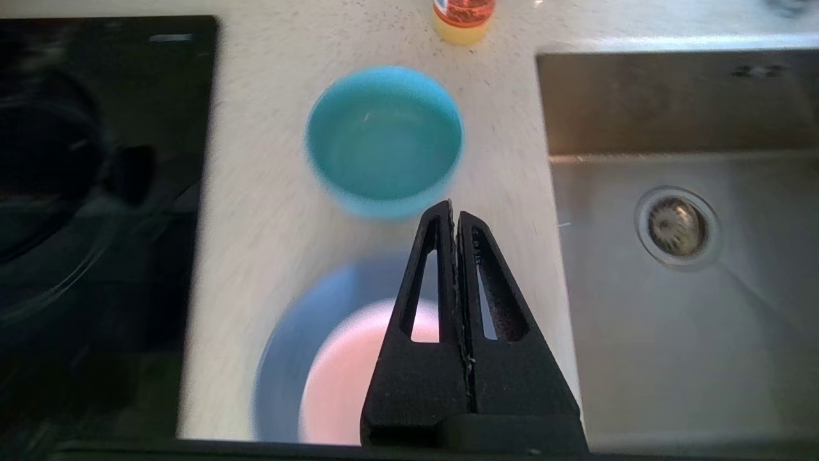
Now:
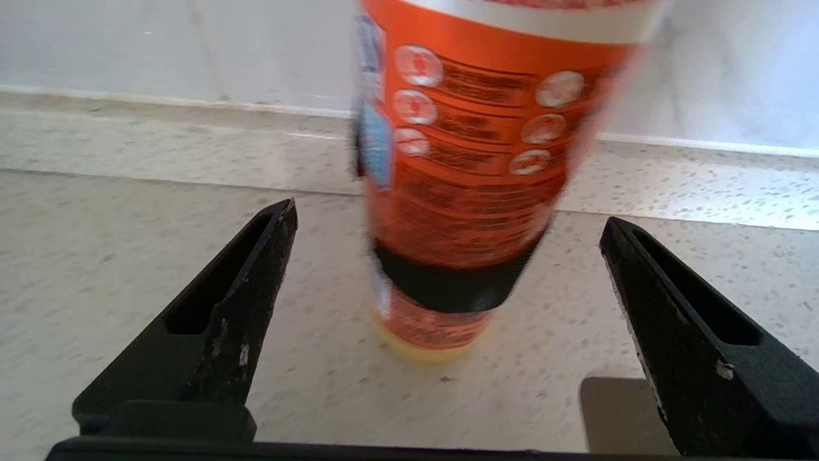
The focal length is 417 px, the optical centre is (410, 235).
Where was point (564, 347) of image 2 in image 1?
[522, 39]
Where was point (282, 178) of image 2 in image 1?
out of view
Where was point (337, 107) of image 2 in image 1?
out of view
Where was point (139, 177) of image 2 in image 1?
out of view
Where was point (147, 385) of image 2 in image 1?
on the gripper
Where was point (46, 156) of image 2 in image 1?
out of view
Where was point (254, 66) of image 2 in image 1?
out of view
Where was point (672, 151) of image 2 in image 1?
out of view
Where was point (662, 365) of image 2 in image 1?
on the gripper
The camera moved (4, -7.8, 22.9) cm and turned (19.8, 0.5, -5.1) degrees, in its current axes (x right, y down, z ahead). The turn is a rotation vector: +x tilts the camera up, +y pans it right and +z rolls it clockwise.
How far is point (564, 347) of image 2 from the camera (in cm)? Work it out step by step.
Match in image 1: (522, 39)
Lens distortion: small
Corrected for the turn = (522, 39) rotated by (-19.8, -0.5, 5.1) degrees = (518, 205)
Parallax in y = 205 - 347 = -142 px
Pixels from centre = 205 - 235 = -30 px
Depth = (focal length · move down - pixels from centre · move ahead) / parallax = (417 · (-7.8) - (-30) · 22.9) / (-142) = (-3252.6 - (-687)) / (-142) = -2565.6 / (-142) = 18.1 cm
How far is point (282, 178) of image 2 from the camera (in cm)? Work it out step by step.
Match in image 1: out of view, so can't triangulate
Depth by eye ≈ 22.0 cm
